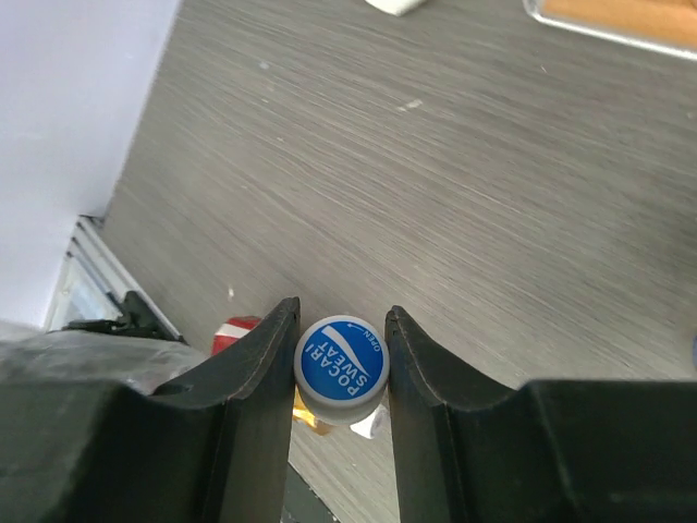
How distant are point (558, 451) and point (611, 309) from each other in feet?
1.009

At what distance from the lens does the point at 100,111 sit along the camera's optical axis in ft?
2.155

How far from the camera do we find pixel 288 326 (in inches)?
4.69

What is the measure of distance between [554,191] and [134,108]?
0.655 m

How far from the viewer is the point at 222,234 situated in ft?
1.702

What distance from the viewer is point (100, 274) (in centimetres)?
67.6

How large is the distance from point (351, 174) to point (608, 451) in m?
0.401

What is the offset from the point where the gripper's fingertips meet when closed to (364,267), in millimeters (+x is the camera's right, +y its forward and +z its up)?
(16, 256, 12)

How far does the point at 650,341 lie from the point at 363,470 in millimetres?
262

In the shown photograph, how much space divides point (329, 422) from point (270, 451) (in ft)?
0.105

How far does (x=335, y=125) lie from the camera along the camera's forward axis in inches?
17.00

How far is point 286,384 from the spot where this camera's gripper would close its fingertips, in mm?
39

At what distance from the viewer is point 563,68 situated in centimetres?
31.6

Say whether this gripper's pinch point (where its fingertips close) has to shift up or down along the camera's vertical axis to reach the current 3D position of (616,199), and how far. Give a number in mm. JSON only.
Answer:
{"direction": "up", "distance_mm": 60}

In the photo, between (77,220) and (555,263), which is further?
(77,220)

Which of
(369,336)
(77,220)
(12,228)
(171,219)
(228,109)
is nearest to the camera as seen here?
(369,336)

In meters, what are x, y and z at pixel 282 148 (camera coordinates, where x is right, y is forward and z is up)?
(-0.075, 0.471, 0.124)

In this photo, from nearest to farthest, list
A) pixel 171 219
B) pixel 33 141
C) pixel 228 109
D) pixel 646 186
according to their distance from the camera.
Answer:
pixel 646 186, pixel 228 109, pixel 171 219, pixel 33 141

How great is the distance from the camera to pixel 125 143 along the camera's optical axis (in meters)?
0.707

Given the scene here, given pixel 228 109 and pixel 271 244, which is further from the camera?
pixel 228 109

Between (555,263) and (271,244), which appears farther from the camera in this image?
(271,244)

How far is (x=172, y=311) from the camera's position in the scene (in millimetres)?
570

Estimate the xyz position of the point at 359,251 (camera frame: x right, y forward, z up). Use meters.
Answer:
(0.009, 0.409, 0.009)

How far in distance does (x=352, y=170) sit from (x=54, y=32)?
480mm

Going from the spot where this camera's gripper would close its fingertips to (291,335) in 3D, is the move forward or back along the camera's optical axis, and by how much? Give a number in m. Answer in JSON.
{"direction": "back", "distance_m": 0.025}

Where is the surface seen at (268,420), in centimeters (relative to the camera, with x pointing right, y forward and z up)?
(-1.8, 9.3, -3.5)

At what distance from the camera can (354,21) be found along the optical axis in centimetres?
42.5
